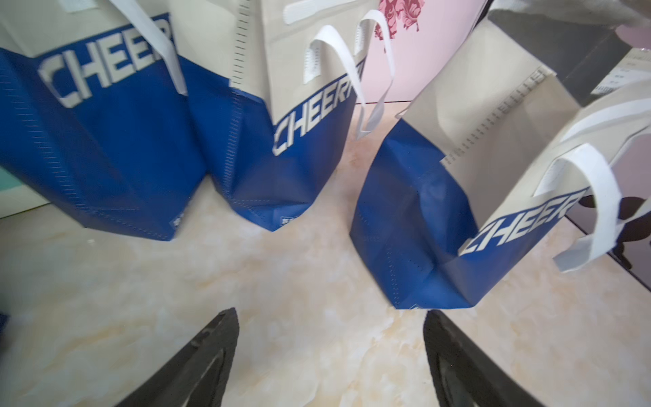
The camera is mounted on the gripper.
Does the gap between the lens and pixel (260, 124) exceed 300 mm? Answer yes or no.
no
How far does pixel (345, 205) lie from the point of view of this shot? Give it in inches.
14 in
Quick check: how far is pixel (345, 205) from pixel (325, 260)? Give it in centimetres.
10 cm
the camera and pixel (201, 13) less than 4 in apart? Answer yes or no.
no
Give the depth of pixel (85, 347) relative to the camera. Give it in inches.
8 in
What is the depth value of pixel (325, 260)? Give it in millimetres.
304 mm
